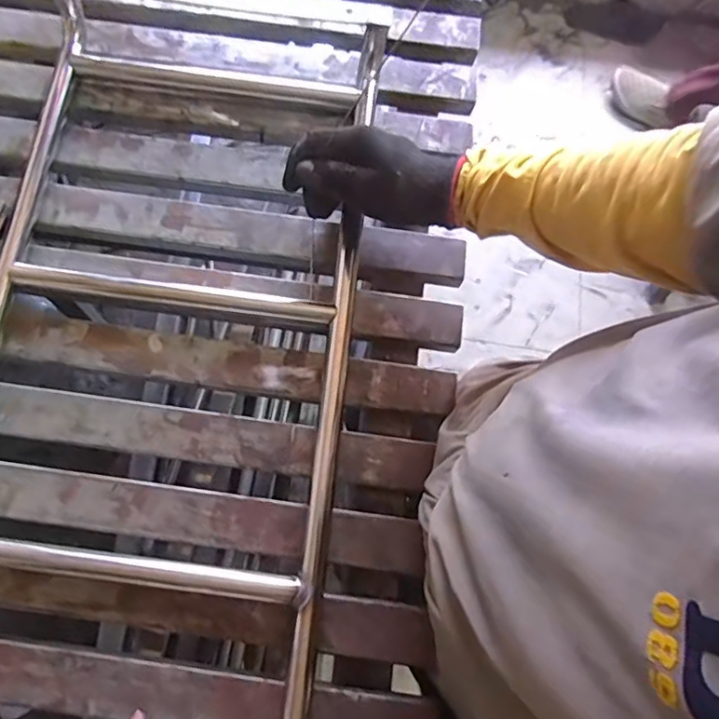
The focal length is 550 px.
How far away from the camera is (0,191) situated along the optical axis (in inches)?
22.90

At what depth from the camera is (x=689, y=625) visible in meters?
0.197

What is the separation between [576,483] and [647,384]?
0.077 metres

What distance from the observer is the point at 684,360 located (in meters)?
0.311

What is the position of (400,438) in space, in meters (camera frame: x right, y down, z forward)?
(0.039, 0.079, 0.558)

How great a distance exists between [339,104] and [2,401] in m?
0.487

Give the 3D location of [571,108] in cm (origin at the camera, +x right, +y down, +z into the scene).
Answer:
(67.5, -81.0, 188.6)

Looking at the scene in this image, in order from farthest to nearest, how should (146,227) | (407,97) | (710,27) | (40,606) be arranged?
(710,27)
(407,97)
(146,227)
(40,606)

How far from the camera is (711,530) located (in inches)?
7.83

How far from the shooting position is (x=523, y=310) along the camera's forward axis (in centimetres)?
161.0

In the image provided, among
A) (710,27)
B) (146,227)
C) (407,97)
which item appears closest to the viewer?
(146,227)

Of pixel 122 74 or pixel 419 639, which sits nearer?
pixel 419 639

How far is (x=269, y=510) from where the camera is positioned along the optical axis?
51.7 cm

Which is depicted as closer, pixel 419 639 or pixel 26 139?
pixel 419 639

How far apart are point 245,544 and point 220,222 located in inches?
13.33

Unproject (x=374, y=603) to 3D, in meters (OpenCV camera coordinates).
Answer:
(0.013, 0.225, 0.506)

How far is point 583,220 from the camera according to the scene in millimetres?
433

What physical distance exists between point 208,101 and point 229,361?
31.6 centimetres

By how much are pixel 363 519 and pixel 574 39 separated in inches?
79.39

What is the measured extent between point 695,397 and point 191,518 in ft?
1.349

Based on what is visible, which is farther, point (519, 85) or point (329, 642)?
point (519, 85)

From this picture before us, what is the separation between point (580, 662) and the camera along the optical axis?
0.789 feet

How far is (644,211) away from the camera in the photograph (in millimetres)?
398
